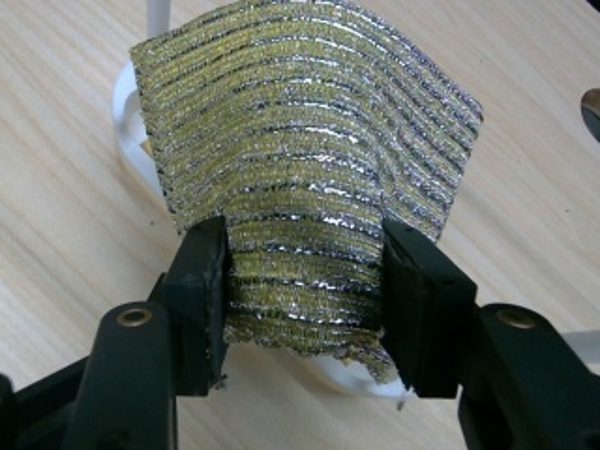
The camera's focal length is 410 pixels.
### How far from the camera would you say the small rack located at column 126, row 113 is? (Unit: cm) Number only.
15.0

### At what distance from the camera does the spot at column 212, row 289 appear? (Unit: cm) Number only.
7.4

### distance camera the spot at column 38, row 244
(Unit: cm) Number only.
14.4

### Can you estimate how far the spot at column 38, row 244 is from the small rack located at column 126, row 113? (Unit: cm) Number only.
5.9

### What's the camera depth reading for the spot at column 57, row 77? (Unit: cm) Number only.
16.6

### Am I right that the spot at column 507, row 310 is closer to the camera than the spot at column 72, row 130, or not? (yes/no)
Yes.

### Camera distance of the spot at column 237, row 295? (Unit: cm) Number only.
8.6

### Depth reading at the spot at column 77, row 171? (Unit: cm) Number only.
15.7

